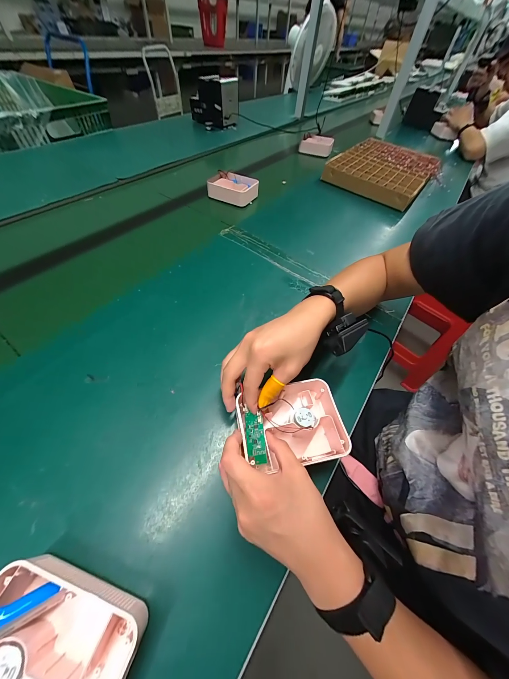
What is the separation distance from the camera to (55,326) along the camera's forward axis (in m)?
0.41

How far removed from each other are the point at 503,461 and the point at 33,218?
928 millimetres

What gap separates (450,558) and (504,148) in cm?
146.9

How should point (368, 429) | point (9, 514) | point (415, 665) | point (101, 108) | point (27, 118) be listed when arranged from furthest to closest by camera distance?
point (101, 108) > point (27, 118) > point (368, 429) > point (9, 514) > point (415, 665)

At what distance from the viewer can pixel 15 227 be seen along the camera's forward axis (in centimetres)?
58.2

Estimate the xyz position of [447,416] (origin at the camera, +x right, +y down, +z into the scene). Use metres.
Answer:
(0.263, 0.106, 0.327)

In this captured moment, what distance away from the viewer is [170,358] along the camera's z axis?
373mm

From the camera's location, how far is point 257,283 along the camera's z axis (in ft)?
1.59

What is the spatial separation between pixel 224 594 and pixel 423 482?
0.25m

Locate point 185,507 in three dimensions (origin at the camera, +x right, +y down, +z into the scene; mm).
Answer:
(-79, 193, 274)

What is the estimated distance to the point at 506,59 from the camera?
3.174 ft

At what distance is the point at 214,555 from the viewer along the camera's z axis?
9.96 inches

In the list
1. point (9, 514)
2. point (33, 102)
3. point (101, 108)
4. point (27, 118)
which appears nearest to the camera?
point (9, 514)

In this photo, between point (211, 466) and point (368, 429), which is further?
point (368, 429)

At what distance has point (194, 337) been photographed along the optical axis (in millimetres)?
398

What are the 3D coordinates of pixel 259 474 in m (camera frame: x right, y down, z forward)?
(0.005, 0.127, 0.225)

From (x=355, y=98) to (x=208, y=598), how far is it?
100.88 inches

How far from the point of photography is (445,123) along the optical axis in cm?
119.4

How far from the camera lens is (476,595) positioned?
204 mm

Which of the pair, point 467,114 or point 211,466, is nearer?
point 211,466

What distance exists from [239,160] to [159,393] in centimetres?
111.8

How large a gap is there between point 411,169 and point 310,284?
2.202ft

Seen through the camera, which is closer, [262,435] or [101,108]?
[262,435]
